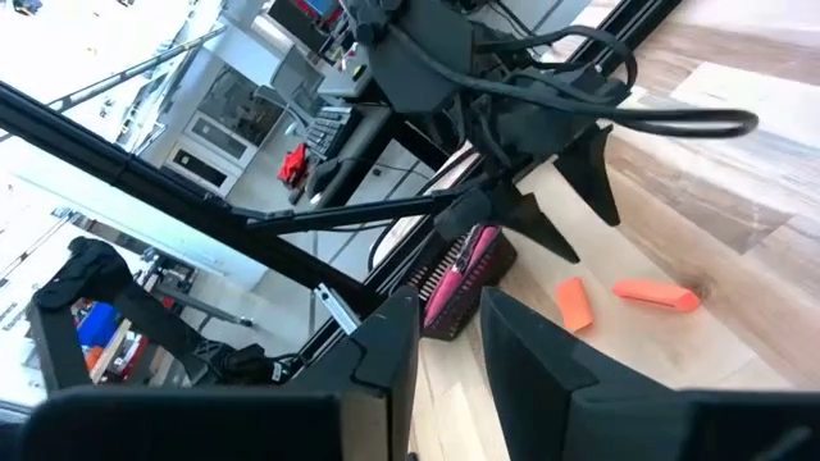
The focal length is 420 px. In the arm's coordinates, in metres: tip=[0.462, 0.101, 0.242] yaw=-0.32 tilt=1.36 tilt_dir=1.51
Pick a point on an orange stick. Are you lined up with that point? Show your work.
Orange stick: at (573, 302)
Going straight down, the gripper lands: below the image
Gap right in the image ≈ -0.065 m
Gap up in the image ≈ 0.177 m
Image right, in the arm's axes = (cos(yaw), sin(yaw)) = (cos(-0.32), sin(-0.32)) = (0.949, -0.315)
Image up, in the arm's axes = (-sin(yaw), cos(yaw)) = (0.315, 0.949)
Move = gap right × image right + gap up × image up = -0.065 × (0.949, -0.315) + 0.177 × (0.315, 0.949) = (-0.006, 0.188) m
New position = tip + move = (0.462, 0.101) + (-0.006, 0.188) = (0.456, 0.289) m
Length of the move = √((-0.006)² + 0.188²) = 0.188 m
Lined up (within 0.02 m)? 0.188 ≥ 0.02, so no
